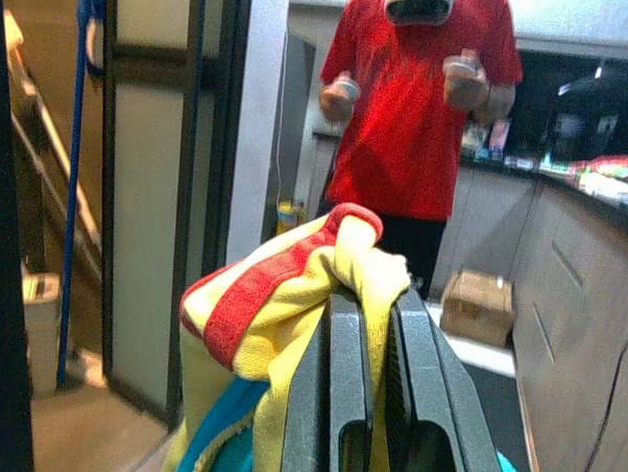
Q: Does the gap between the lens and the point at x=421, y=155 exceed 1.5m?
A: no
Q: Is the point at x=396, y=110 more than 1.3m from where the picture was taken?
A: no
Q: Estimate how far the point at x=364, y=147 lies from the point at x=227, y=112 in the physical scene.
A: Approximately 0.349m.
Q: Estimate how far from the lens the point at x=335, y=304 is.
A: About 0.086m.
